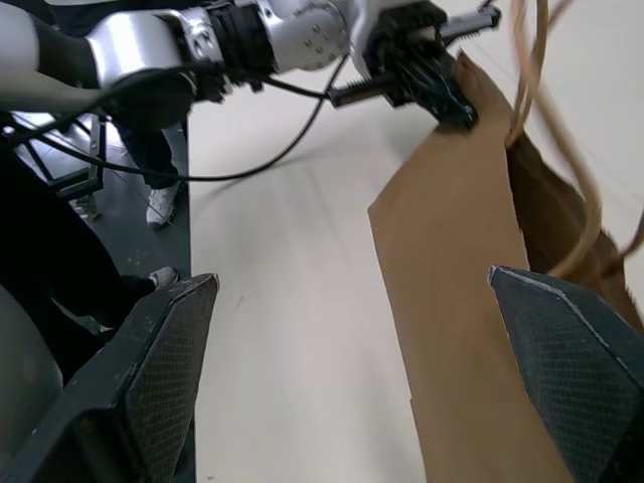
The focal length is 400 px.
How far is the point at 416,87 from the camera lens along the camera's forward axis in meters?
0.242

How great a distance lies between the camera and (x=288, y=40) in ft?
0.922

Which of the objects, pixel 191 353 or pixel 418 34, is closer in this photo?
pixel 191 353

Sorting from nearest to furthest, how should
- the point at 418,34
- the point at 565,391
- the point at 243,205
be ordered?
the point at 565,391 → the point at 418,34 → the point at 243,205

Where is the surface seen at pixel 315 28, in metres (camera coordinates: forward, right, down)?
(0.279, -0.002, -0.153)

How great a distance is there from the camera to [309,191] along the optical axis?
36.4cm

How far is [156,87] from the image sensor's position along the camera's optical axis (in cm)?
26.0

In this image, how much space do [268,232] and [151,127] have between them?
0.409 ft

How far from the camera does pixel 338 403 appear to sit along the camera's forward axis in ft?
0.820

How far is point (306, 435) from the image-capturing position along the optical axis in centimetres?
24.3

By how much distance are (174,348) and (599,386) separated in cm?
7.2

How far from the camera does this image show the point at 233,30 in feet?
0.894

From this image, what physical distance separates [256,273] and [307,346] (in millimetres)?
80

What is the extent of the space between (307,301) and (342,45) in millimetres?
192

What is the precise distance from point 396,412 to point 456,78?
7.80 inches

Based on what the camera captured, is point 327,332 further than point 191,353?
Yes

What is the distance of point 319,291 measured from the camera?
0.302 m

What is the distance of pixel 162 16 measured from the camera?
0.272 meters

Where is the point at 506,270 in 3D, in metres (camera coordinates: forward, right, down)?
(0.099, 0.047, 0.007)

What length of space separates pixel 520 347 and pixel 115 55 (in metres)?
0.283

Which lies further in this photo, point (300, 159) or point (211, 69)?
point (300, 159)

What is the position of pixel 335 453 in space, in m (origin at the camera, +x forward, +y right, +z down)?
(0.234, 0.011, 0.124)

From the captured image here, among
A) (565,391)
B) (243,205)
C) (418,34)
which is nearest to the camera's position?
(565,391)
